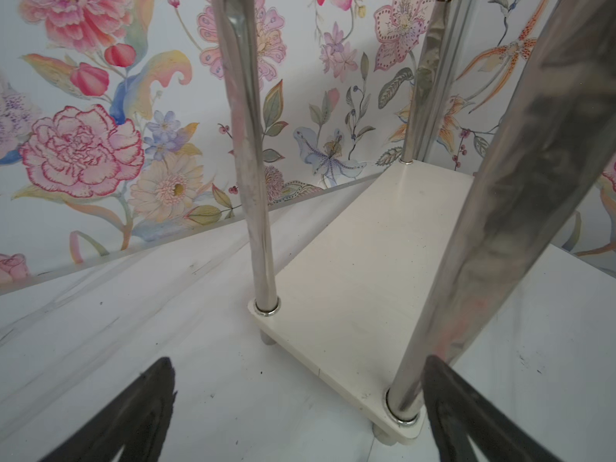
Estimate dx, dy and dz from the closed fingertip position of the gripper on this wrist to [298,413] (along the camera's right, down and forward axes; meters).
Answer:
(-0.007, 0.132, 0.184)

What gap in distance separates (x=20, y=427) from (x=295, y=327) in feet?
0.972

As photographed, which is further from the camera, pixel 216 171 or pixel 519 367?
pixel 216 171

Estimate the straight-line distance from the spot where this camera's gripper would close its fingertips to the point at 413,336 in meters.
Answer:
0.110

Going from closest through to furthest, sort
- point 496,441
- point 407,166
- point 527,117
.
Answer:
1. point 496,441
2. point 527,117
3. point 407,166

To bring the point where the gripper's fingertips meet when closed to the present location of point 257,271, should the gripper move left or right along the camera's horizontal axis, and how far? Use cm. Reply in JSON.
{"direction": "left", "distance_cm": 4.6}

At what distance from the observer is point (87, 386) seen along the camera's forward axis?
28.9 cm

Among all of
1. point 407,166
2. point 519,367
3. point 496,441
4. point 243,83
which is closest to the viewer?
point 496,441

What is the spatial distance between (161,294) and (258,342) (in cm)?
17.2

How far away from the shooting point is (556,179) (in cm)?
9.5

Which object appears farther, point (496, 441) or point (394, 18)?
point (394, 18)

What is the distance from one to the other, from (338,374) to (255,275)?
0.382 ft

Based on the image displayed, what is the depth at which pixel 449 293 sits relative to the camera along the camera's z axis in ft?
0.451

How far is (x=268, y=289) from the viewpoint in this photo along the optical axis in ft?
0.882

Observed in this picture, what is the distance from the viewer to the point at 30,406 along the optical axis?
27.3 cm

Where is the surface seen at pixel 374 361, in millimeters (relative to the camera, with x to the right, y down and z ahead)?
(64, 118, 258)

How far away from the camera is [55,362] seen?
30.7 cm

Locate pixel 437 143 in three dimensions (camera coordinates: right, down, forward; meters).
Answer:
(0.356, -0.228, 0.724)

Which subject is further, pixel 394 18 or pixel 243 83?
pixel 394 18

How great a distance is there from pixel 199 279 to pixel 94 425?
0.367 meters

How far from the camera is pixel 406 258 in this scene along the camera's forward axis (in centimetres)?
36.6

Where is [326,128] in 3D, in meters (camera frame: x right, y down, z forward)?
(0.040, -0.221, 0.593)

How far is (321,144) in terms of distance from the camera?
1.997ft

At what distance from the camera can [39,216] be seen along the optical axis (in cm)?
39.3

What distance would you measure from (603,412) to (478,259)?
34.2 cm

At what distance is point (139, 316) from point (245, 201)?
0.899 feet

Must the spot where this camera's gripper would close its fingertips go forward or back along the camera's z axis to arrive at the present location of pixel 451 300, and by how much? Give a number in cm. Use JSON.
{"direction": "forward", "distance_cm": 4.3}
